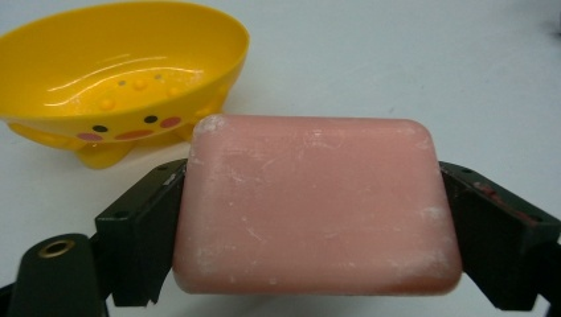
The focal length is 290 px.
[request] will need to grip the pink soap bar at pixel (314, 217), how wide is it
I need it in centimeters. Roughly is fine. Number only.
[reply] 5
[request] Find the distance between the pink soap bar at pixel (314, 217) and the camera. I need it in centimeters. Roughly is fine. Number only.
[reply] 7
[request] Let me know the length of the pink soap bar at pixel (314, 217). I need it in centimeters. Roughly is fine. Number only.
[reply] 7
[request] how far is the pink soap bar at pixel (314, 217) from the yellow duck-faced soap dish at pixel (122, 70) in real life
I need it in centimeters. Roughly is fine. Number only.
[reply] 15
